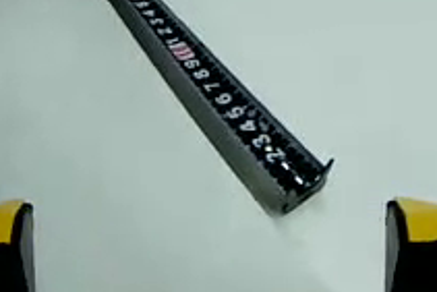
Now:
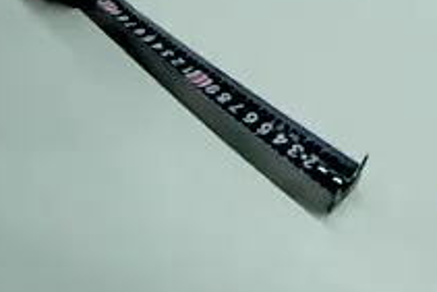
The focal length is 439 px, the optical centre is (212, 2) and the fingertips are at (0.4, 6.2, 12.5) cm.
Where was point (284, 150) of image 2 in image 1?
[250, 138]
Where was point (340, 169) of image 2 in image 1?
[303, 169]
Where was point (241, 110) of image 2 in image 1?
[215, 90]
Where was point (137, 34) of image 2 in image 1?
out of view
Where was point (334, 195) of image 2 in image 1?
[289, 196]
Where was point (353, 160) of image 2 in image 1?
[318, 161]
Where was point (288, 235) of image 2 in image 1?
[244, 228]
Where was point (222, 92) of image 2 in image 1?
[201, 67]
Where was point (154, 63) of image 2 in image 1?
[141, 30]
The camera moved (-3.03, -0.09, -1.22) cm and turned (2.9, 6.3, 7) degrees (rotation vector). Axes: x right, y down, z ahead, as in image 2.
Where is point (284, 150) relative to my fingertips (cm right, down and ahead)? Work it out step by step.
Same point in image 1: (250, 138)
Lens distortion: small
With the camera's turn undone = (250, 138) rotated by (-2.9, -6.3, -7) degrees = (220, 159)
Disparity in x = 220 − 284 = -64 px
Pixels from centre = 220 − 212 = 8 px
Depth = (focal length × move right − pixels from centre × move ahead) ÷ disparity = (439 × (-3.03) − 8 × (-1.22)) ÷ (-64) = (-1330.17 − (-9.76)) ÷ (-64) = -1320.41 ÷ (-64) = 20.6 cm
Right of the camera ≈ 3.6 cm
Down from the camera ≈ 7.3 cm
From the fingertips = (right, down, depth) − fingertips = (3.6, 7.3, 20.6) − (0.4, 6.2, 12.5) = (3.2, 1.1, 8.1) cm
Between the fingers? no
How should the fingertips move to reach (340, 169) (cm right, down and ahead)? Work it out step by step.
Same point in image 1: (303, 169)
Lens distortion: significant, but it mostly cancels in the depth
With the camera's turn undone = (303, 169) rotated by (-2.9, -6.3, -7) degrees = (276, 182)
Disparity in x = 276 − 340 = -64 px
Pixels from centre = 276 − 212 = 64 px
Depth = (focal length × move right − pixels from centre × move ahead) ÷ disparity = (439 × (-3.03) − 64 × (-1.22)) ÷ (-64) = (-1330.17 − (-78.08)) ÷ (-64) = -1252.09 ÷ (-64) = 19.6 cm
Right of the camera ≈ 6.2 cm
Down from the camera ≈ 8.1 cm
From the fingertips = (right, down, depth) − fingertips = (6.2, 8.1, 19.6) − (0.4, 6.2, 12.5) = (5.8, 1.9, 7.1) cm
Between the fingers? no
